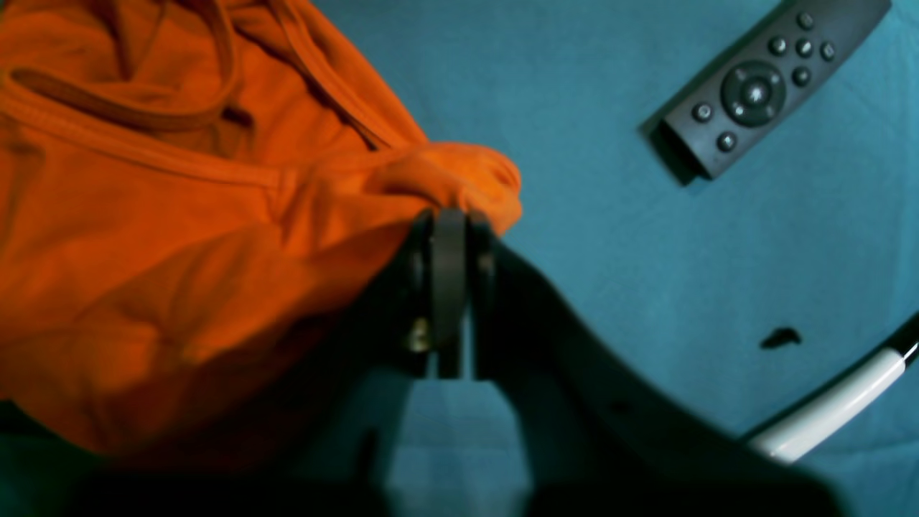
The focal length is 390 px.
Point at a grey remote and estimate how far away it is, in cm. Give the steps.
Position in the image: (773, 72)
Opposite edges: (746, 37), (805, 99)
Apparent size = √((805 - 746)² + (99 - 37)²) = 86 px
Real size ≈ 4.0 cm
Depth = focal length × real size / apparent size = 390 × 4.0 / 86 = 18.1 cm
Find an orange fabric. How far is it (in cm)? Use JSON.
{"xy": [225, 169], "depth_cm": 14.7}
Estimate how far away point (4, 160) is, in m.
0.135
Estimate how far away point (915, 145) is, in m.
0.197
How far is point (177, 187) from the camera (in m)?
0.146
